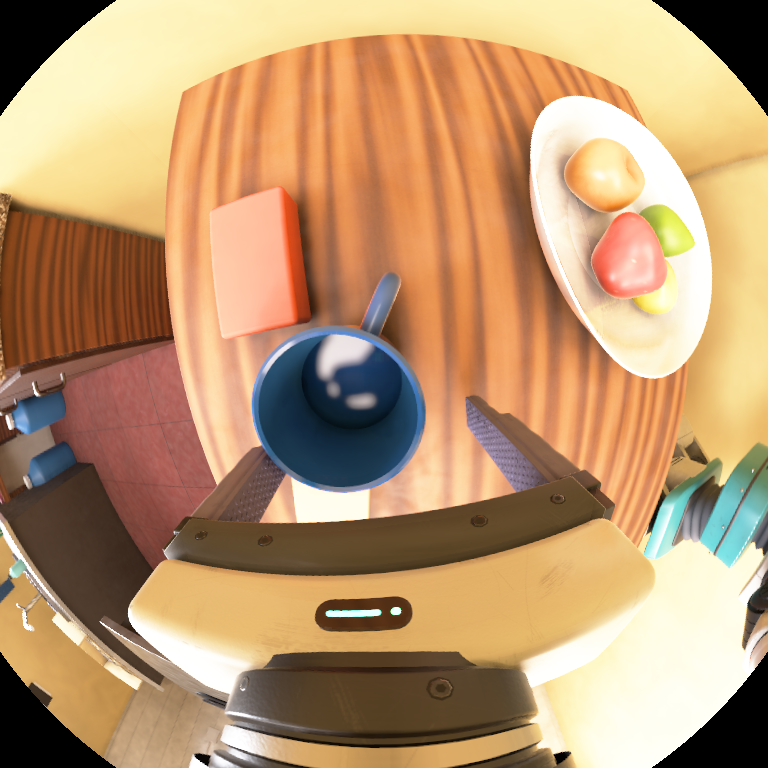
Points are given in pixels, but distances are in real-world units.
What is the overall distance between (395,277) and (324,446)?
0.119 metres

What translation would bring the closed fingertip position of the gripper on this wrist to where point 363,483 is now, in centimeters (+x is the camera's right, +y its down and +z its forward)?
(-0.9, 2.4, -5.9)

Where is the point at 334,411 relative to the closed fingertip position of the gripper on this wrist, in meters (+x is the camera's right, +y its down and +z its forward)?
(-0.036, -0.008, 0.013)

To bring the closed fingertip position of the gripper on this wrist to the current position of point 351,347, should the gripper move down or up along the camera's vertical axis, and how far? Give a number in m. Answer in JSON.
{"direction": "up", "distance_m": 0.057}

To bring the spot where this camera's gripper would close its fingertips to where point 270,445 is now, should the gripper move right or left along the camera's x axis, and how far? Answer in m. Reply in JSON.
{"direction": "left", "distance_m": 0.059}

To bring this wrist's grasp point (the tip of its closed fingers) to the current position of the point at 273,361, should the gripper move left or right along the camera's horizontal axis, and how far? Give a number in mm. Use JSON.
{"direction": "left", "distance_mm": 51}

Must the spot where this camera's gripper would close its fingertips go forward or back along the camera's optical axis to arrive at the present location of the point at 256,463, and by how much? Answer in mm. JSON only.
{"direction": "back", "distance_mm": 67}

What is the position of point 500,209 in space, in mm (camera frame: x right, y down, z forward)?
(96, -144, 188)

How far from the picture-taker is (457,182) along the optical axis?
0.183 meters

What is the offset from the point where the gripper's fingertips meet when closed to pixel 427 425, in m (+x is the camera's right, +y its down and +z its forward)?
(0.039, 0.004, 0.024)

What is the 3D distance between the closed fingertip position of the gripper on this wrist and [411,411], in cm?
5.2

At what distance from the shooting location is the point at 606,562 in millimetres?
38

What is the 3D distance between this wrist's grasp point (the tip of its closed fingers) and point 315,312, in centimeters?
9.8

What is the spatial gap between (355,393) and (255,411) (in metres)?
0.093

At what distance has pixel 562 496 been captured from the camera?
64mm

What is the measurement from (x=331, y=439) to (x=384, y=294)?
11.4 centimetres

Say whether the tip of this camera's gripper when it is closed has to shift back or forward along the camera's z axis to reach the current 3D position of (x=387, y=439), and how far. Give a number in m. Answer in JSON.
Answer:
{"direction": "back", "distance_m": 0.024}

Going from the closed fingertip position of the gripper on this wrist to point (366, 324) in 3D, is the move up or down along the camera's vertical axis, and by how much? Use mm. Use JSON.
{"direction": "up", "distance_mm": 59}

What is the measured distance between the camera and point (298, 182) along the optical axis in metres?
0.181

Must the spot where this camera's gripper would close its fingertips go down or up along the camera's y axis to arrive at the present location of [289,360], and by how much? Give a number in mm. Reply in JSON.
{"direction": "up", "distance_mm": 44}
